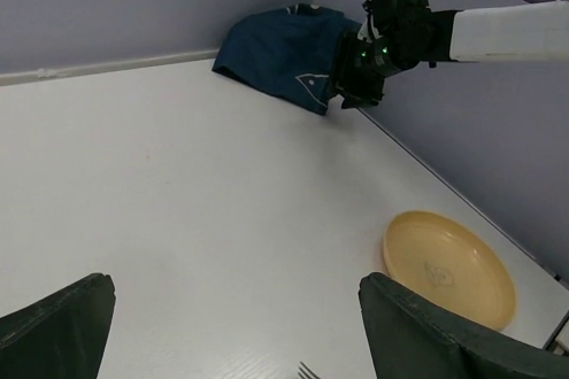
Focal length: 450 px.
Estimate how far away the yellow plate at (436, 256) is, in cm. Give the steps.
Real size ≈ 19.4 cm
Edge pixels: (386, 233), (516, 298)
Apparent size = √((516 - 386)² + (298 - 233)²) = 145 px
Distance = focal length · real size / apparent size = 450 · 19.4 / 145 = 60.2 cm
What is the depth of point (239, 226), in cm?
56.4
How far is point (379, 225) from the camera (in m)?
0.65
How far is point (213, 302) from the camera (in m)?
0.48
